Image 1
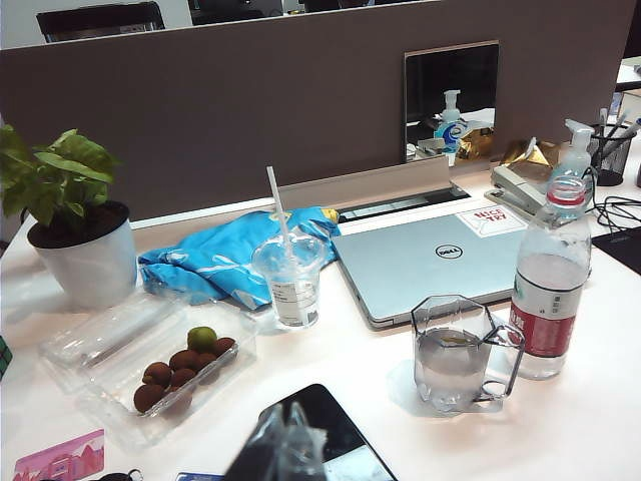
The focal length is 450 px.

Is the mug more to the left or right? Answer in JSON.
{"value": "right"}
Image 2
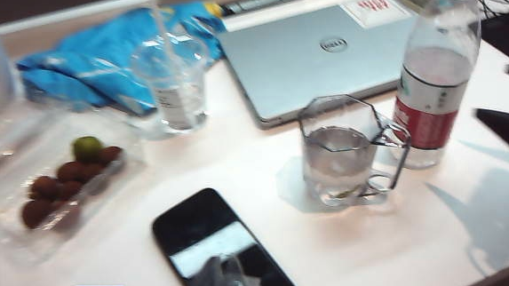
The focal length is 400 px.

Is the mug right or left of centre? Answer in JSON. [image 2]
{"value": "right"}
